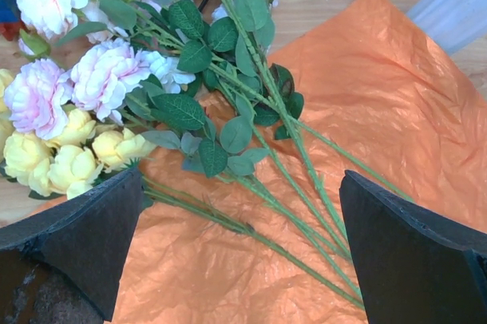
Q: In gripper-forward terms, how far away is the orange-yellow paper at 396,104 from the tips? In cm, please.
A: 21.5 cm
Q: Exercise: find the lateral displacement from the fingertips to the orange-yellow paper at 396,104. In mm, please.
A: 187 mm to the right
